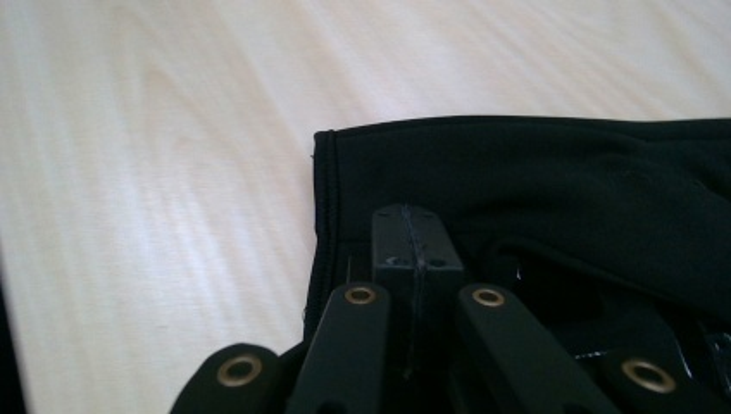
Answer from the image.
**Does the point at 643,261 sit beyond the 5 centimeters mark from the camera? True or false?**
true

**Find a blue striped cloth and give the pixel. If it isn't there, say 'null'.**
null

**Give the pixel coordinates of the black fabric. If it isn't there, say 'null'.**
559,181

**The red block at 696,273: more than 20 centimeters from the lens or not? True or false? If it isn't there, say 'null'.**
null

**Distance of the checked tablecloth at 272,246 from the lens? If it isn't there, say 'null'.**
null

**i need the depth for the point at 706,47**
about 13.9 centimeters

